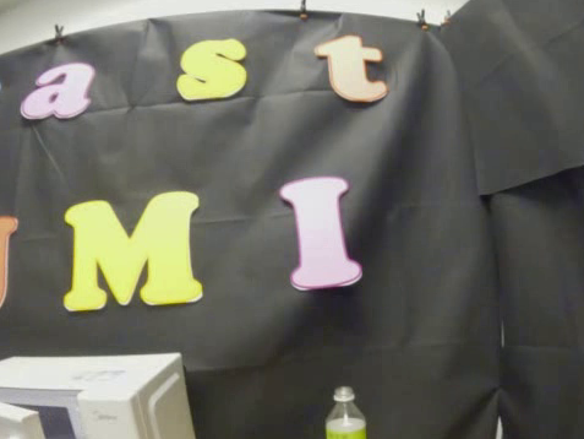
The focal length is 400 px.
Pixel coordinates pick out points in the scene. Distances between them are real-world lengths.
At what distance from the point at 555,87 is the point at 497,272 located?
1.821ft

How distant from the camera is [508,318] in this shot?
82.8 centimetres

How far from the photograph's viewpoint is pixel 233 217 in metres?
0.924

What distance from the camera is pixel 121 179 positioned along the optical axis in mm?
928

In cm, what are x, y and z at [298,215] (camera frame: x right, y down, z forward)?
(1.4, -1.2, 92.0)

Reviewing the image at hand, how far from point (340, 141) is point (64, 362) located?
2.822 feet

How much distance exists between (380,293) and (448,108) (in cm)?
63.3

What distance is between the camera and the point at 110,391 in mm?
432

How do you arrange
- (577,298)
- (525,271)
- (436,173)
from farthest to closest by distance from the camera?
1. (436,173)
2. (525,271)
3. (577,298)

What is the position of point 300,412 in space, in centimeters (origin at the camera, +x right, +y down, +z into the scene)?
(1.8, 49.6, 79.4)

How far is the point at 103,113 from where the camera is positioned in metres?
0.966

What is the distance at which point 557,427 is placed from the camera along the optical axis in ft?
1.939

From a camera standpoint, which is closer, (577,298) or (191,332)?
(577,298)

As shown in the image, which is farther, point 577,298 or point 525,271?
point 525,271

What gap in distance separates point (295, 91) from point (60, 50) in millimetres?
794

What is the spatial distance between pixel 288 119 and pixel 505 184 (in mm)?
571

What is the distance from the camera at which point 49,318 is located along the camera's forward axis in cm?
81.5

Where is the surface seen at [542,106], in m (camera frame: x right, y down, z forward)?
(0.568, -0.341, 0.748)

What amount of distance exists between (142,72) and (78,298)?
723mm

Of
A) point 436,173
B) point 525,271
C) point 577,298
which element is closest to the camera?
point 577,298

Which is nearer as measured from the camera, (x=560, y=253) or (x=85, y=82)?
(x=560, y=253)

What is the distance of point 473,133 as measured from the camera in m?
0.994

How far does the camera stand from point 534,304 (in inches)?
29.52
